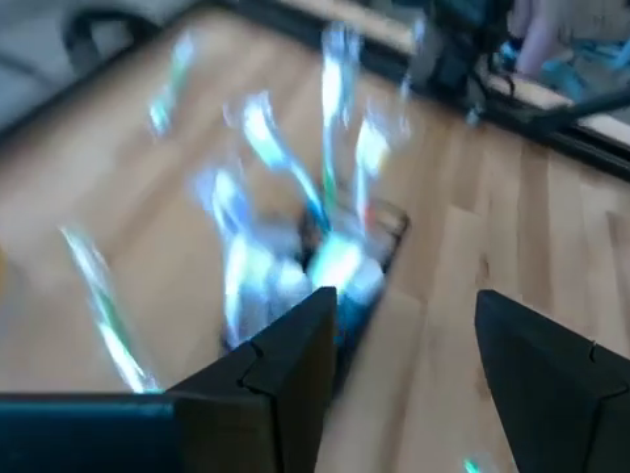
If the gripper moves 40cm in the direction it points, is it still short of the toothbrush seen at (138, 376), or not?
No
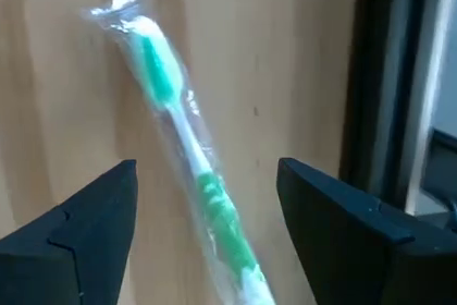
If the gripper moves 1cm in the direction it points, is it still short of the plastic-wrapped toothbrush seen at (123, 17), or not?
Yes
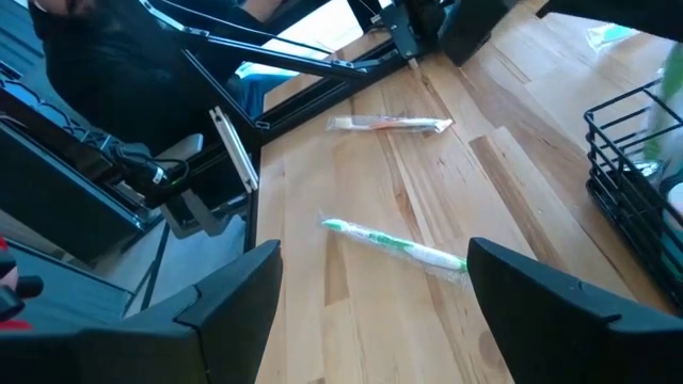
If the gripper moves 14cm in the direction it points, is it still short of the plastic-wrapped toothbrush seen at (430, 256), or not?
Yes
